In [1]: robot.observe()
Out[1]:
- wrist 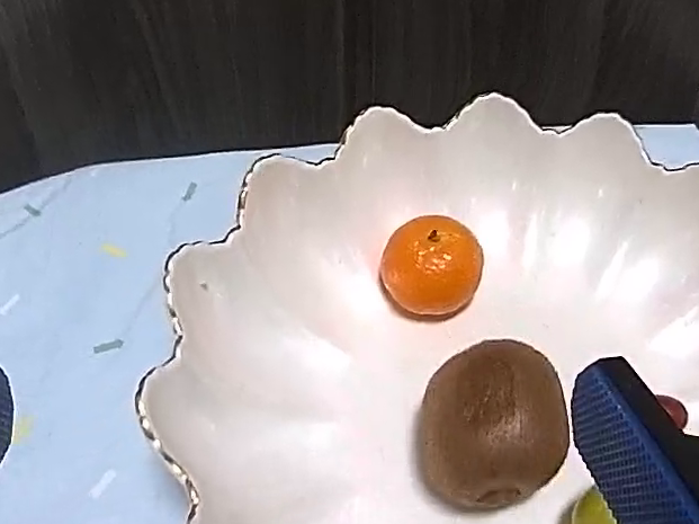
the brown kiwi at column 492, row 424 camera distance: 22 cm
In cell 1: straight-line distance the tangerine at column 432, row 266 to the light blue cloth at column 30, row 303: 20 cm
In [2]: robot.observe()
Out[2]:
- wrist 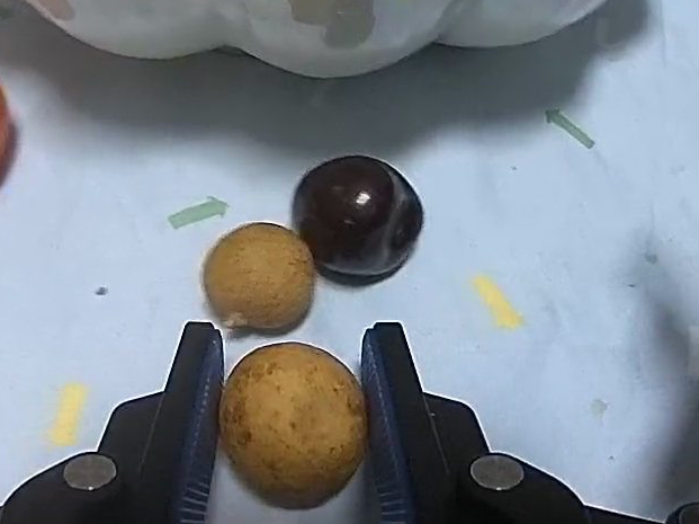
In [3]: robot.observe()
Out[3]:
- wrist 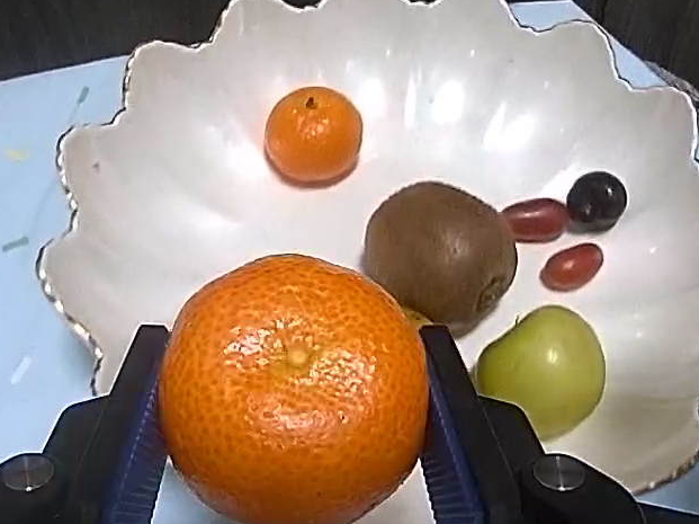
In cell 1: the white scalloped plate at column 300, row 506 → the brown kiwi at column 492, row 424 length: 8 cm
